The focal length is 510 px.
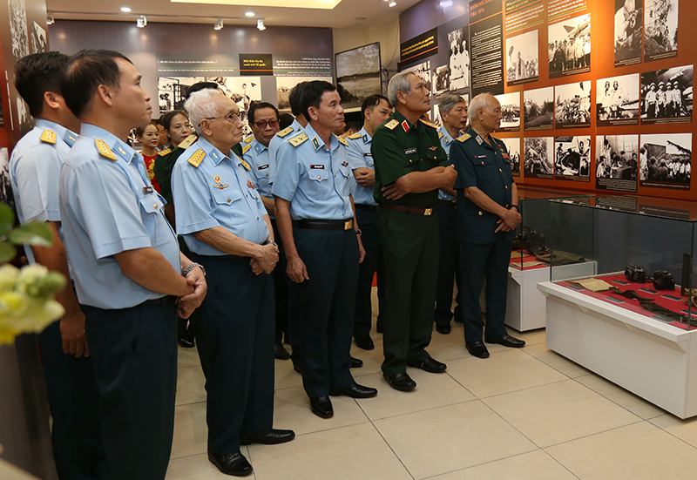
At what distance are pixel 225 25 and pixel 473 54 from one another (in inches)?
191

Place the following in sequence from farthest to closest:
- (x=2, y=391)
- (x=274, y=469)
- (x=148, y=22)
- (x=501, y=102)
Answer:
(x=148, y=22)
(x=501, y=102)
(x=274, y=469)
(x=2, y=391)

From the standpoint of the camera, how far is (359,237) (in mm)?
3396

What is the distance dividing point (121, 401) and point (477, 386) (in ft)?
7.12

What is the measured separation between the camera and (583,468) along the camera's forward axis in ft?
7.40

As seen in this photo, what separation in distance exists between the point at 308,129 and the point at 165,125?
6.59ft

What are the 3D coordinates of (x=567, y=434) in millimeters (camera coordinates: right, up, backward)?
(1092, -969, -2539)

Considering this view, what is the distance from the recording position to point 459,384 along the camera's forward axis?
10.4 feet

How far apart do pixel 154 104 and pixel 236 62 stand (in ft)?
5.26

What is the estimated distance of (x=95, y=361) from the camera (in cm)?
165

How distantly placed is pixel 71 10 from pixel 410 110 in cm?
698

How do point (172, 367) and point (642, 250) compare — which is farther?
point (642, 250)

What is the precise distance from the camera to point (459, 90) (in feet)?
21.9

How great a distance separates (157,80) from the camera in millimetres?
8719

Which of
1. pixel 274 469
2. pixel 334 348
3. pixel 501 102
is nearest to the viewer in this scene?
pixel 274 469

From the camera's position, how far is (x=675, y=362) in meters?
2.62

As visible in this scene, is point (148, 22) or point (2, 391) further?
point (148, 22)

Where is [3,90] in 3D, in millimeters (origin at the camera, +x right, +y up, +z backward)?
(-1356, 590, -2004)

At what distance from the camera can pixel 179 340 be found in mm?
4191

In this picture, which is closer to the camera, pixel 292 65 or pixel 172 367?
pixel 172 367

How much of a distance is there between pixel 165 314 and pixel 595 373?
270 centimetres

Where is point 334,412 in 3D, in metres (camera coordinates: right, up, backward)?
(-0.08, -0.97, -2.87)

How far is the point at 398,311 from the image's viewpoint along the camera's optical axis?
313 centimetres
